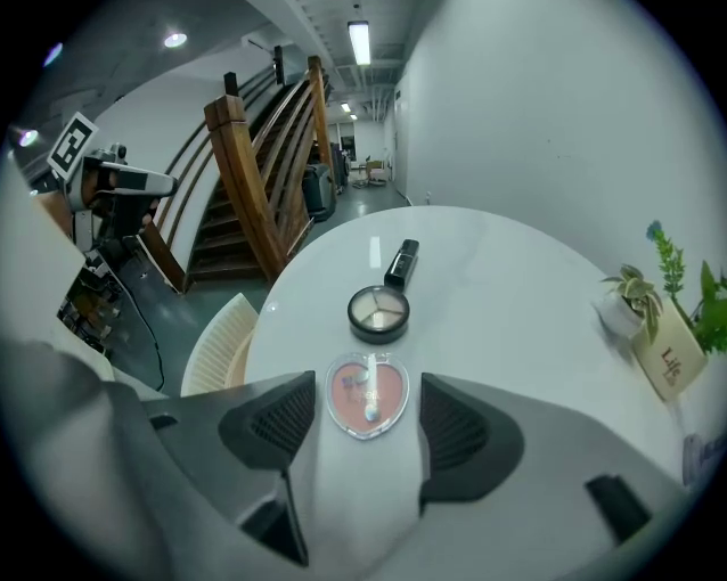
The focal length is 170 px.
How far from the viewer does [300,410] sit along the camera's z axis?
0.256 feet

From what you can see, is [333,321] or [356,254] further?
[356,254]

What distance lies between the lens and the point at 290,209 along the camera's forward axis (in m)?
1.53

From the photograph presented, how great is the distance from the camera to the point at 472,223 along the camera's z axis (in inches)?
11.05

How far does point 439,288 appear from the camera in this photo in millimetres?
171

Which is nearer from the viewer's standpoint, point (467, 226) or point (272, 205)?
point (467, 226)

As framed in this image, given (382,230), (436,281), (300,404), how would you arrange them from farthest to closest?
(382,230), (436,281), (300,404)

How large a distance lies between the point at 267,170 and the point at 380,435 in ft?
4.79

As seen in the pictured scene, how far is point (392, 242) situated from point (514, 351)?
198mm

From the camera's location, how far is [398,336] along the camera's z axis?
12.9 centimetres

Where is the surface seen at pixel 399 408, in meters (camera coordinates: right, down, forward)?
(0.023, 0.076, 0.097)

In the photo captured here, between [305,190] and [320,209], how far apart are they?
32.3 cm

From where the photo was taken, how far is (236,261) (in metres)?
1.48

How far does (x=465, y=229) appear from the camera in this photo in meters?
0.26

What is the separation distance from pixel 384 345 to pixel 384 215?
264 mm

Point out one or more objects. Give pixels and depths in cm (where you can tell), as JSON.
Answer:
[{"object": "round compact", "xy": [376, 311], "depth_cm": 13.3}, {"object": "black tube", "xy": [401, 262], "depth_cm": 17.0}, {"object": "small plant", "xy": [653, 305]}, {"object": "pink heart-shaped compact", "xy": [367, 391], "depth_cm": 10.7}]

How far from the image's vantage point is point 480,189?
26.48 inches

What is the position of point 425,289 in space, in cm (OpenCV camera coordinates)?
(6.4, -0.1, 17.1)
